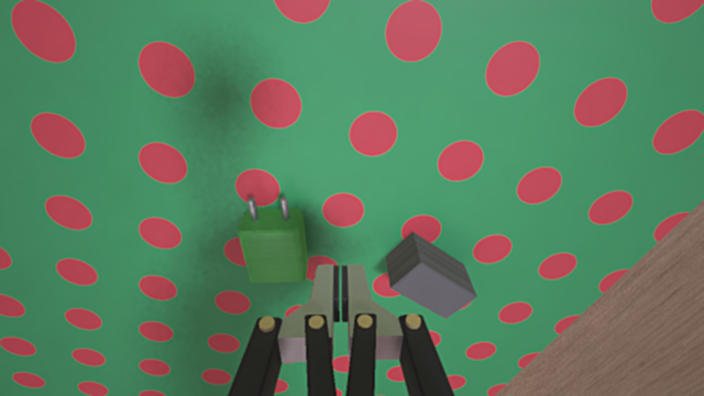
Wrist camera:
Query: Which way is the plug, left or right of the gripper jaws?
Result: Going by the photo, left.
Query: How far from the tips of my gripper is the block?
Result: My estimate: 0.097m.
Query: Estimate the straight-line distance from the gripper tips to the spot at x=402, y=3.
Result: I estimate 0.126m.
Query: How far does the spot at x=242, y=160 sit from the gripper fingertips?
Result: It's 0.105m.
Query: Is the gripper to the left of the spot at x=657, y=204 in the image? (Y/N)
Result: Y
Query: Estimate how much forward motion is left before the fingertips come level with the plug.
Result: Looks like 0.064m.
